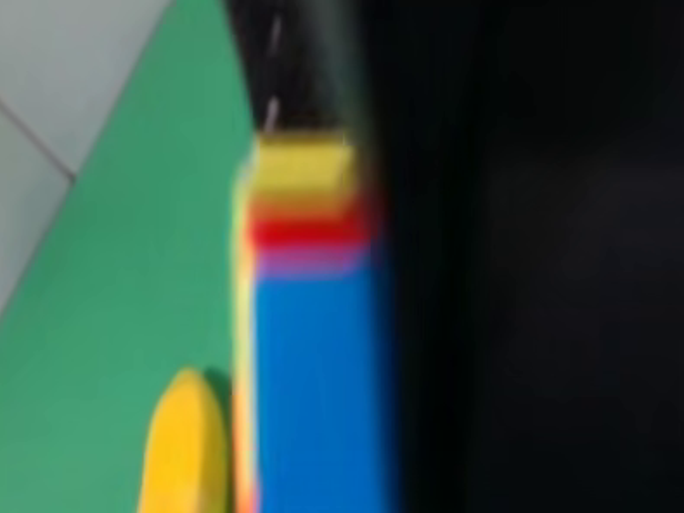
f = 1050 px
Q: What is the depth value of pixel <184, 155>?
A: 58.9 cm
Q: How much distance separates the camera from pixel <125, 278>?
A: 55.5 cm
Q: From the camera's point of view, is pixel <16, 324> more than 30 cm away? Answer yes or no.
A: yes
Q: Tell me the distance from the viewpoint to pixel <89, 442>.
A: 50.1 cm
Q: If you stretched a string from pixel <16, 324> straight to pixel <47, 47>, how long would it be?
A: 15.8 cm
